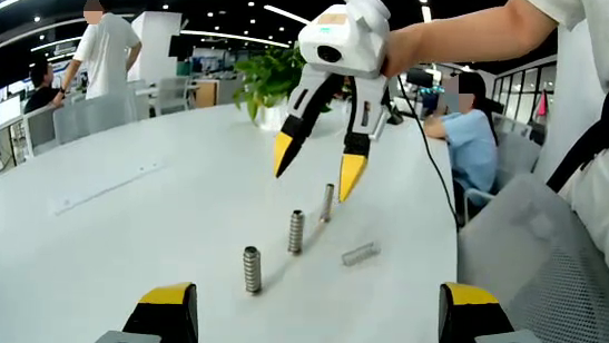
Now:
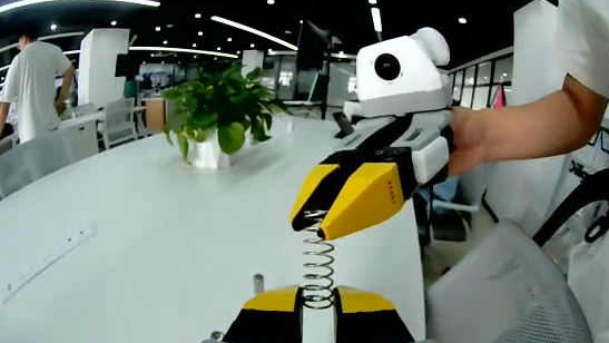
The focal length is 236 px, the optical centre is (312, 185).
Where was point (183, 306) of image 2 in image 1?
[256, 214]
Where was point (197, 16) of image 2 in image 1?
[250, 4]
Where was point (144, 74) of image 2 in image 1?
[194, 57]
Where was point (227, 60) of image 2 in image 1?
[278, 49]
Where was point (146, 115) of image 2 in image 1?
[197, 95]
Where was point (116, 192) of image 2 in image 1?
[186, 141]
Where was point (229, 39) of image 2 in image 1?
[282, 29]
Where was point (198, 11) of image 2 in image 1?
[251, 0]
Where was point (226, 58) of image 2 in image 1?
[277, 47]
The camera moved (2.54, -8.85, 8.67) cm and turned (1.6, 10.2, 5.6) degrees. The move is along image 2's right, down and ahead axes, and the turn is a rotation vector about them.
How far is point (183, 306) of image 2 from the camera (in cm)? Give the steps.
Match in image 1: (256, 214)
Lens distortion: too large to triangulate
Depth ≈ 23.4 cm
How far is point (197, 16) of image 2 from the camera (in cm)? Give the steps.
Match in image 1: (250, 4)
Lens distortion: too large to triangulate
Depth ≈ 385.3 cm
